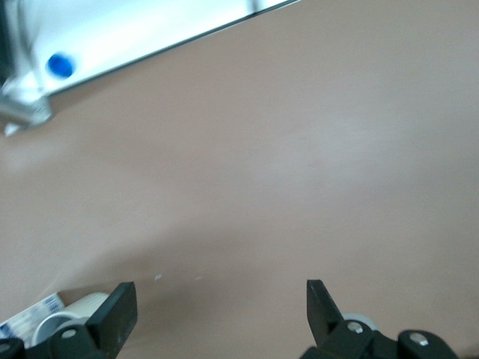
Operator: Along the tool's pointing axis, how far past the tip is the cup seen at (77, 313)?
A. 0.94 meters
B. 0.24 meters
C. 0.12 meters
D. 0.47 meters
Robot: B.
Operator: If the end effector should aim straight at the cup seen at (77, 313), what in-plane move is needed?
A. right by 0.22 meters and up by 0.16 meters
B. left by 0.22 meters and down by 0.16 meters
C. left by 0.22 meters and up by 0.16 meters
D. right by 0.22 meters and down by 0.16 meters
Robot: B.
